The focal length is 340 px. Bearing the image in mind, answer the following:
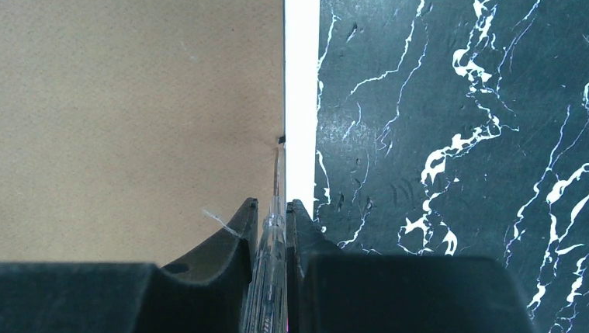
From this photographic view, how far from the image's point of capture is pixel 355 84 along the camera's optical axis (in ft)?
0.70

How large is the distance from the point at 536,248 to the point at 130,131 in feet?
1.07

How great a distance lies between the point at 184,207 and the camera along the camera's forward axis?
0.22m

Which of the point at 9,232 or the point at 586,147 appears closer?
the point at 9,232

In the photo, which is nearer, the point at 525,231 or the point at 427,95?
the point at 427,95

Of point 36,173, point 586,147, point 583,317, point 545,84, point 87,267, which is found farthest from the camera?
point 583,317

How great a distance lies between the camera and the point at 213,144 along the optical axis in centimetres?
20.4

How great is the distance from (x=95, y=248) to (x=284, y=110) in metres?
0.16

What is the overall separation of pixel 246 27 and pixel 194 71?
3.7 cm

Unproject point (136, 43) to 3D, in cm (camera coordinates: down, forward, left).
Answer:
(-6.6, 17.8, 8.4)

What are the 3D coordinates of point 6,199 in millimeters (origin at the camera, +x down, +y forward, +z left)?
(21, 206, 181)

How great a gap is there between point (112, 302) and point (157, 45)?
17.6 centimetres

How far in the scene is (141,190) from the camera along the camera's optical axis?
0.21 m

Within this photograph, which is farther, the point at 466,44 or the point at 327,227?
the point at 327,227

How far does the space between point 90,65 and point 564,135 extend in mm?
313

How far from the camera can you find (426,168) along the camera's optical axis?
24.4 cm

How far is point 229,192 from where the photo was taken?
0.22m

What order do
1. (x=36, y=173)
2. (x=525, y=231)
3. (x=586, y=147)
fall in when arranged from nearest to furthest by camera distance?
(x=36, y=173) < (x=586, y=147) < (x=525, y=231)

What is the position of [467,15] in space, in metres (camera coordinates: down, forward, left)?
(-0.091, 0.202, -0.104)

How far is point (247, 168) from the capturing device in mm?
212

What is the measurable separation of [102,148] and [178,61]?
0.07 m

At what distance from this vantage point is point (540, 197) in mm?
263

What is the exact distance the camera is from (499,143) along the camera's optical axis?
240 millimetres
